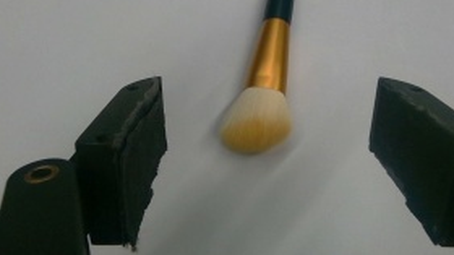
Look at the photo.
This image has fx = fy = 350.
width of the gold ferrule? (Unit: mm)
18 millimeters.
How far off is the gold ferrule from whoever took this picture? (Unit: mm)
188 millimeters.
Kindly provide the distance between the makeup brush at (256, 127) and the gold ferrule at (268, 72). (Unit: mm)
33 millimeters.
